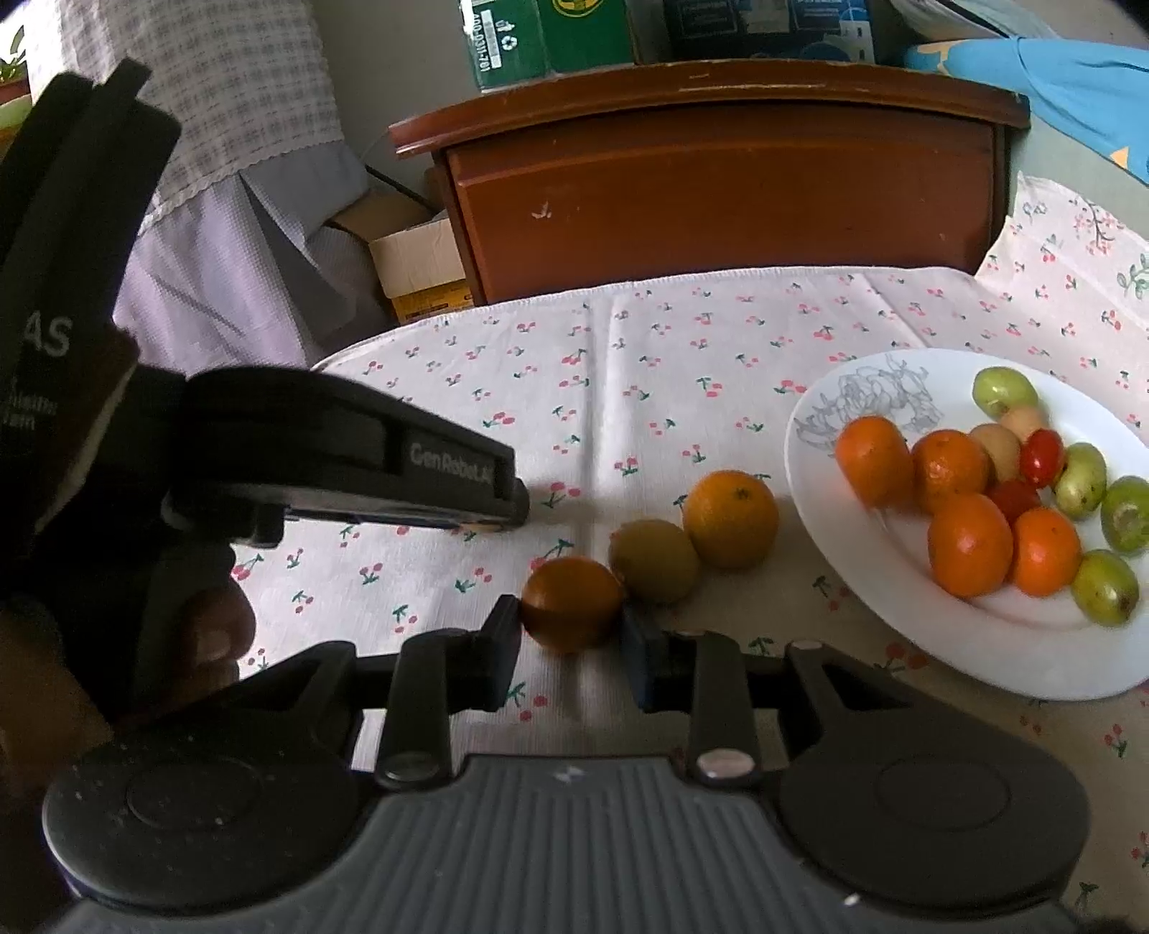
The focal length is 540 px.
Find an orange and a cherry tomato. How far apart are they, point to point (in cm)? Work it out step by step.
Orange: pixel (727, 510), depth ≈ 16.8 cm
Cherry tomato: pixel (1015, 497), depth ≈ 14.0 cm
Gap across the image ≈ 10.7 cm
Depth gap = 16.8 - 14.0 = 2.8 cm
Straight-line distance = √(gap across the image² + depth gap²) = √(10.7² + 2.8²) = 11.1 cm
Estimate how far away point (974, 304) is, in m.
0.291
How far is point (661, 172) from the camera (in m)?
0.328
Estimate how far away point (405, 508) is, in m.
0.111
